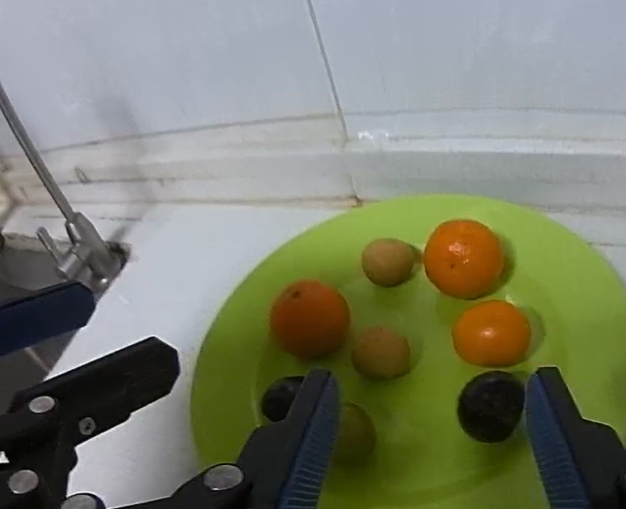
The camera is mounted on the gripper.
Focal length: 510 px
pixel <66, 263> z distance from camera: 0.389 m.
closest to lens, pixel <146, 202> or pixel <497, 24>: Pixel <497, 24>.
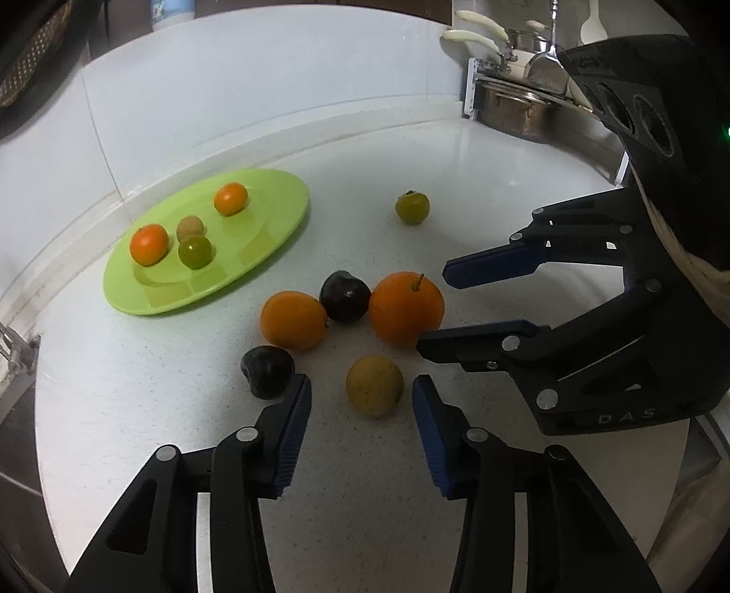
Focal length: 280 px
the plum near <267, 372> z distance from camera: 0.125 m.
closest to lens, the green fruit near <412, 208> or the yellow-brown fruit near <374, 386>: The yellow-brown fruit.
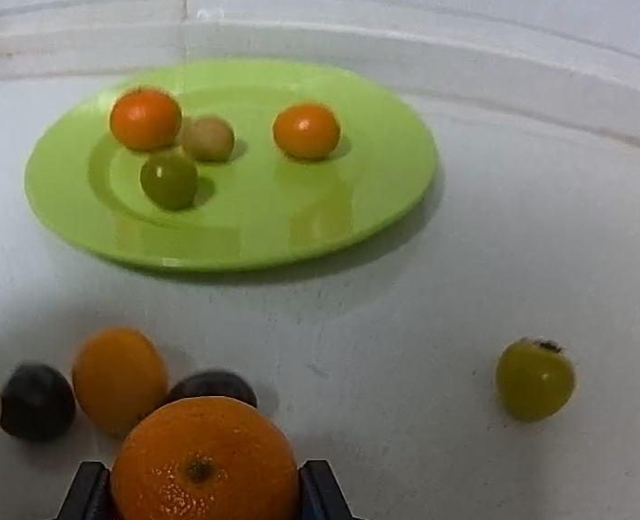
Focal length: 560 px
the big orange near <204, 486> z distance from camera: 0.097 m.
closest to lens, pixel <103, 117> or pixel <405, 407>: Pixel <405, 407>.
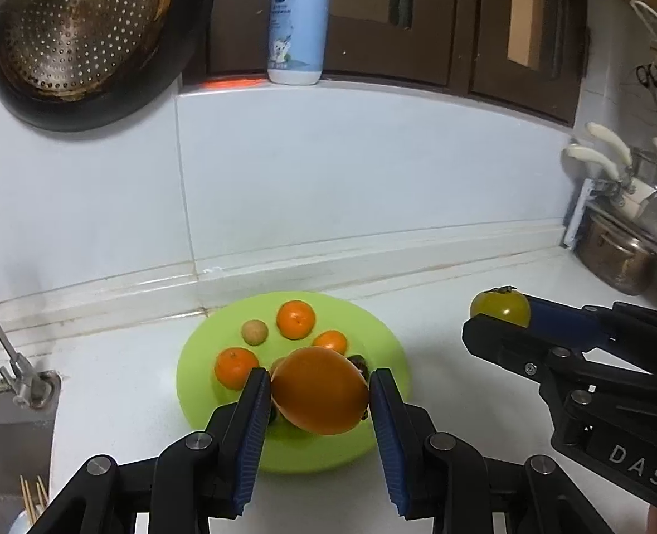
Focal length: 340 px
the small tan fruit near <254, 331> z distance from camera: 0.337 m.
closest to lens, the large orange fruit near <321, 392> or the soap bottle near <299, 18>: The large orange fruit.
